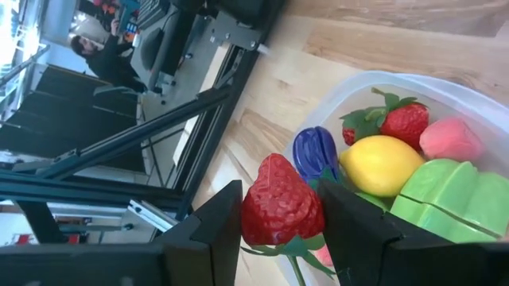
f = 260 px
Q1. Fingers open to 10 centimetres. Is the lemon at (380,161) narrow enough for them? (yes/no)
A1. Yes.

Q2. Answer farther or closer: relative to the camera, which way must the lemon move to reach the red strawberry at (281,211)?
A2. Closer.

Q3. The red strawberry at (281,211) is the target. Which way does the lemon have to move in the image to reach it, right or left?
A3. Left.

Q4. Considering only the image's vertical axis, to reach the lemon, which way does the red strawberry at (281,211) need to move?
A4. Up.

